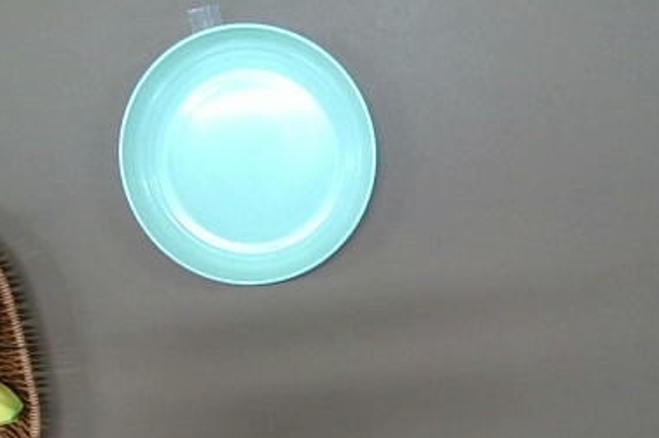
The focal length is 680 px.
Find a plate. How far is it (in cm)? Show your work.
Position in the image: (247, 156)
Opposite edges: (247, 25), (247, 283)
Apparent span = 283 − 25 = 258 px
Real span ≈ 19.7 cm
Distance = focal length × real span ÷ apparent span = 680 × 19.7 ÷ 258 = 51.9 cm
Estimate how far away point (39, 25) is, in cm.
52.3
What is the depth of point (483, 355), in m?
0.569
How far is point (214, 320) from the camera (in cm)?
56.8
